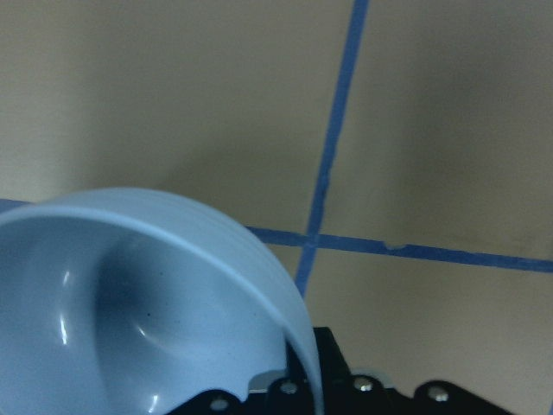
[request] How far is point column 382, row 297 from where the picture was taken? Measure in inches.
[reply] Around 11.3 inches.
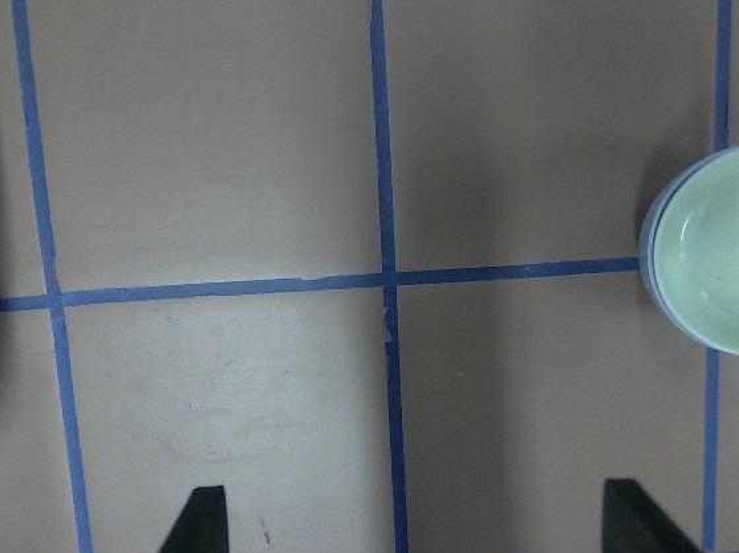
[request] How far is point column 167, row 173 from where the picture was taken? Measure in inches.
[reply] Around 17.1 inches.
